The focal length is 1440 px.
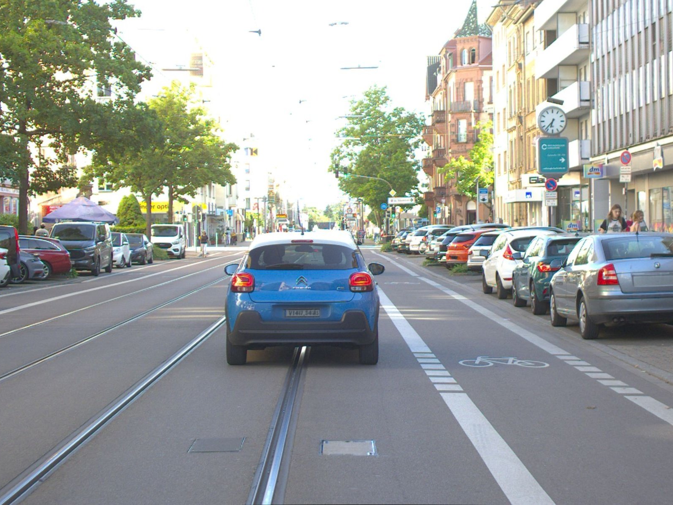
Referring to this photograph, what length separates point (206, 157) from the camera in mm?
75789

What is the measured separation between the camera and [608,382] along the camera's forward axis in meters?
14.9

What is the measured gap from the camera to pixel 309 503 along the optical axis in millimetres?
8117

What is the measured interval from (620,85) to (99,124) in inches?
1031

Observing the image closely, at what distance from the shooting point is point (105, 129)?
1872 inches

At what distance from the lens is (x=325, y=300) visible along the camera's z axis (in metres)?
15.2

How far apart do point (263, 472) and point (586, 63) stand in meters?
68.0

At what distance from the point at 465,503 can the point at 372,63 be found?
54.8 m

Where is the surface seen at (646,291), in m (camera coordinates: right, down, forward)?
(4.08, 0.51, 18.92)

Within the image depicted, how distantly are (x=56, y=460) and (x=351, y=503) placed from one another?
8.48ft

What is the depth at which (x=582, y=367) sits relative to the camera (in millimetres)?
16426

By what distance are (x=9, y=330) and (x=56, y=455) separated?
13.2 metres

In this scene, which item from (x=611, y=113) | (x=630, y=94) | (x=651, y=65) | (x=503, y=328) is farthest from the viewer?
(x=611, y=113)

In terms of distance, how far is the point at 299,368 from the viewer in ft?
51.9

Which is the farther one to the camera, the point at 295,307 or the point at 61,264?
the point at 61,264

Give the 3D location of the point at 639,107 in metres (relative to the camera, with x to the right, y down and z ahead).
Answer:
(12.70, -6.01, 60.09)

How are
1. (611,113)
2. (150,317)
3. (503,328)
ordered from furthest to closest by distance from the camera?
(611,113) → (150,317) → (503,328)

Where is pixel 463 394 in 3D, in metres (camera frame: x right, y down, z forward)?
(1.20, 1.33, 13.54)

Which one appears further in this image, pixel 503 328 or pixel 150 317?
pixel 150 317

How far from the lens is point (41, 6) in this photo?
46.5 m

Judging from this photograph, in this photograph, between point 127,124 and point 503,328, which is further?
point 127,124

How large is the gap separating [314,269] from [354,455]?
5.66m

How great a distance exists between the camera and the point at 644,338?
65.1 ft
